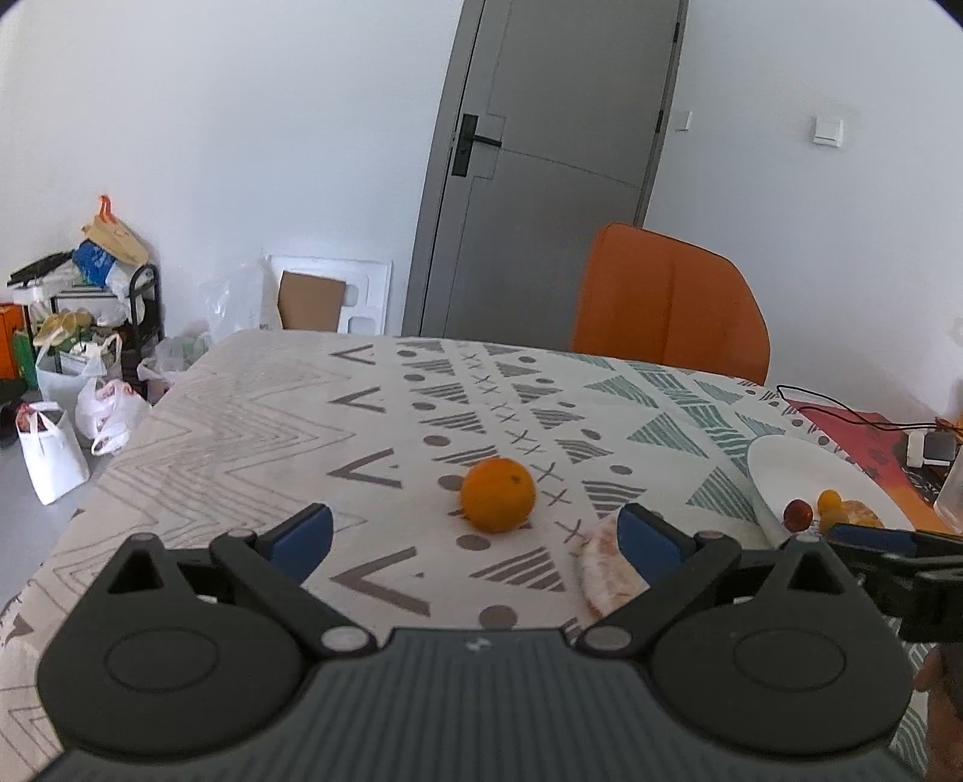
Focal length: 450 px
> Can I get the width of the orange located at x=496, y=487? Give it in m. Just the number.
0.040
